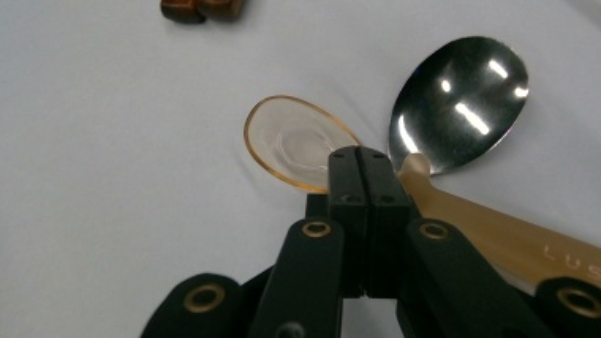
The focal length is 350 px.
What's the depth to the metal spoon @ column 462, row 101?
approx. 0.112 meters
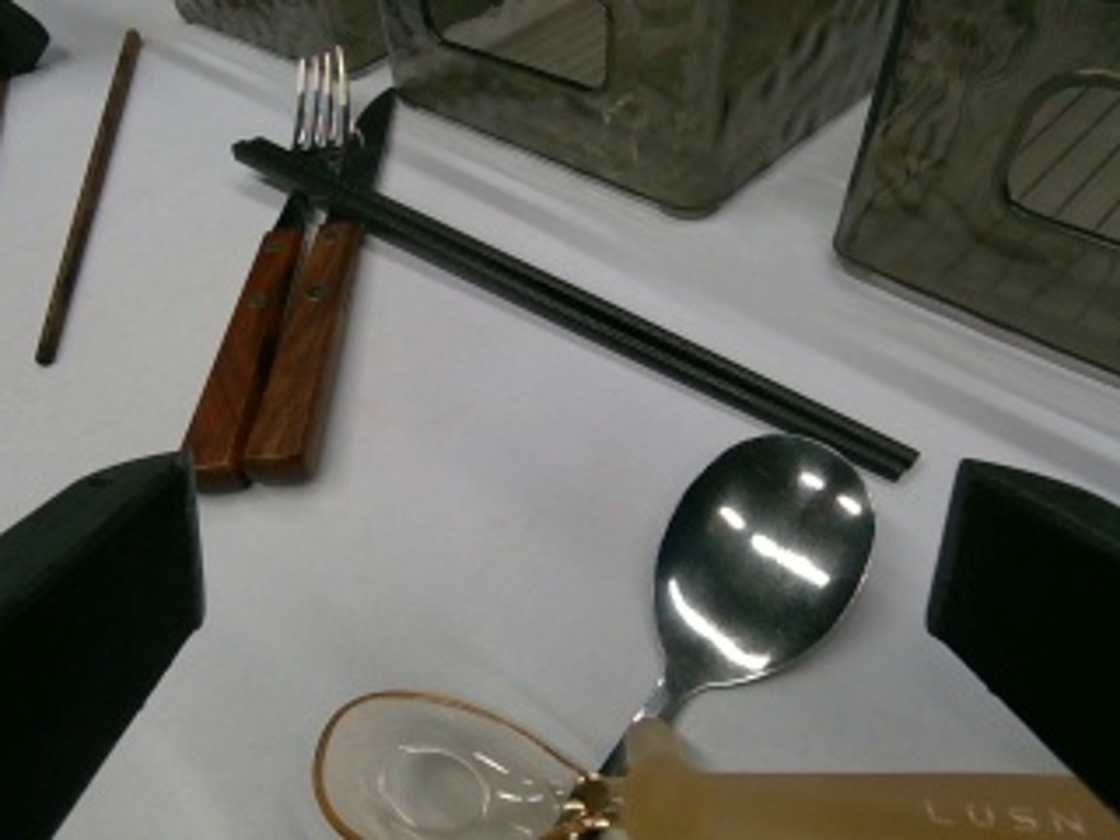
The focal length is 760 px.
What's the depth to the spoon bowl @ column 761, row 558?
approx. 0.142 meters
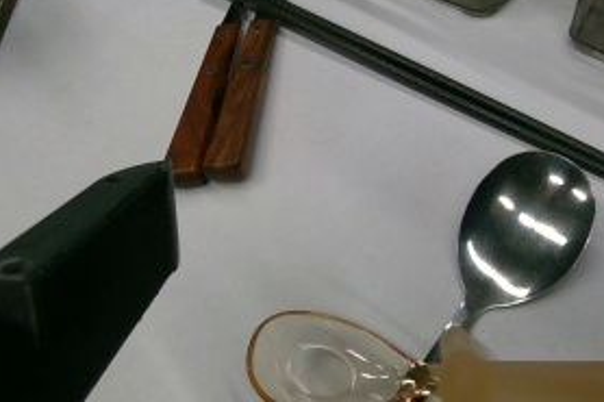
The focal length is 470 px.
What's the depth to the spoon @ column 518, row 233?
approx. 0.142 meters
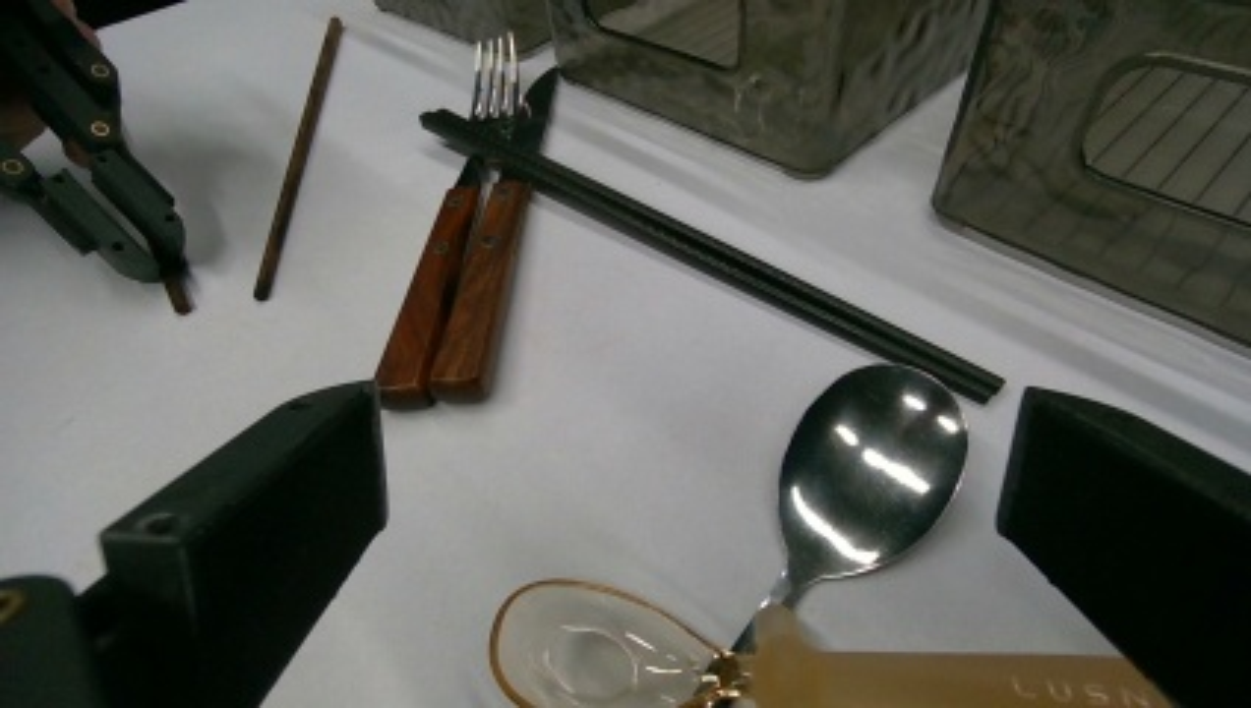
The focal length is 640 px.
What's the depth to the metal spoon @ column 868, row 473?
approx. 0.140 meters
